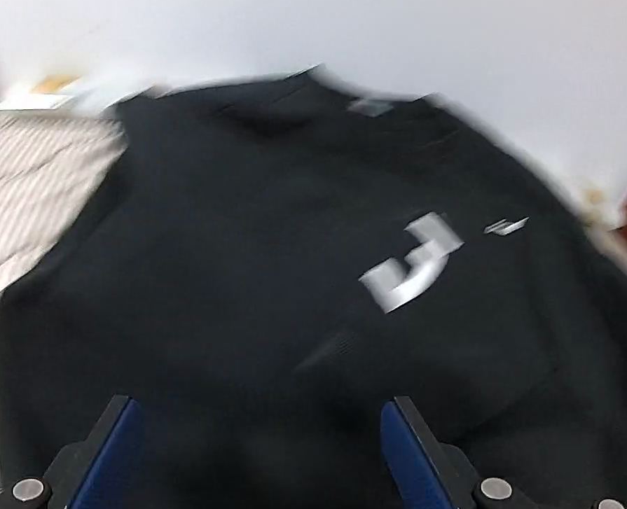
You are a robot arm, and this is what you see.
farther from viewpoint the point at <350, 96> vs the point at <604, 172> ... The point at <604, 172>.
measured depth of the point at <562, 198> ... 536 mm.
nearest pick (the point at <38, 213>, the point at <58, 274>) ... The point at <58, 274>.
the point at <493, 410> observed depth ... 241 mm.
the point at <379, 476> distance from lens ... 179 mm.
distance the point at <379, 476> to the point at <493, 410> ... 104 mm.
